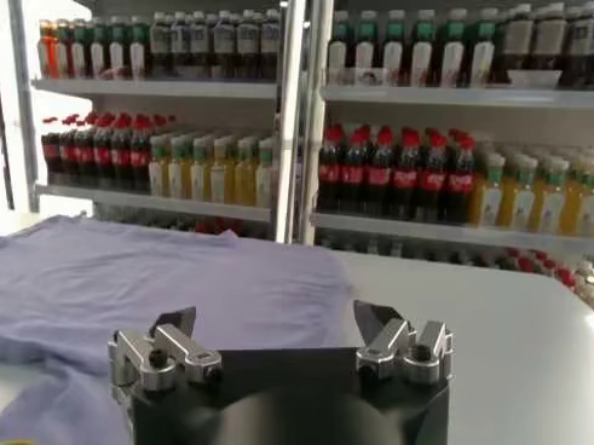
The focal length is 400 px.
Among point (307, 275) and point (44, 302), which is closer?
point (44, 302)

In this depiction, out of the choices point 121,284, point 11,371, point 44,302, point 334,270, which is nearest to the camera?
point 11,371

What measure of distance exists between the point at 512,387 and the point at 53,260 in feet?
1.50

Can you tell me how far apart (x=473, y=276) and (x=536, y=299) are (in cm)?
6.2

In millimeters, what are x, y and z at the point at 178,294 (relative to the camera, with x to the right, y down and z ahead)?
(-118, 71, 388)

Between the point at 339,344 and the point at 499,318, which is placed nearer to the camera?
the point at 339,344

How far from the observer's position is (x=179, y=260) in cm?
44.9

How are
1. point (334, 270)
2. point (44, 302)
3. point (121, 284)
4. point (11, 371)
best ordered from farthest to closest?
point (334, 270), point (121, 284), point (44, 302), point (11, 371)

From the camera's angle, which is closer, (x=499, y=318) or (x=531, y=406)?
(x=531, y=406)

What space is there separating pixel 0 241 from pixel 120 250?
15.1 centimetres

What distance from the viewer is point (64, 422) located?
0.805ft

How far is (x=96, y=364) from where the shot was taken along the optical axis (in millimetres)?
288

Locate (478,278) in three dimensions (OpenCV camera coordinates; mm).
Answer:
(199, 62, 456)

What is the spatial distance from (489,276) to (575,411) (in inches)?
7.32

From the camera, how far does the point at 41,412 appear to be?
0.812 ft

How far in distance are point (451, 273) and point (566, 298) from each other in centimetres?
11.1

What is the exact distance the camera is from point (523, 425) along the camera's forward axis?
0.28 metres

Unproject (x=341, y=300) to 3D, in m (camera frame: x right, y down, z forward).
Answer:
(0.043, 0.077, 0.400)

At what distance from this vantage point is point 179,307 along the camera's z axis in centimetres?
36.7

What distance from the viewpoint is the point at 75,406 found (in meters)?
0.26

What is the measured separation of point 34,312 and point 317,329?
0.25 metres

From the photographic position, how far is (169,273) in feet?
1.38

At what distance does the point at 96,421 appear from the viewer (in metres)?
0.25
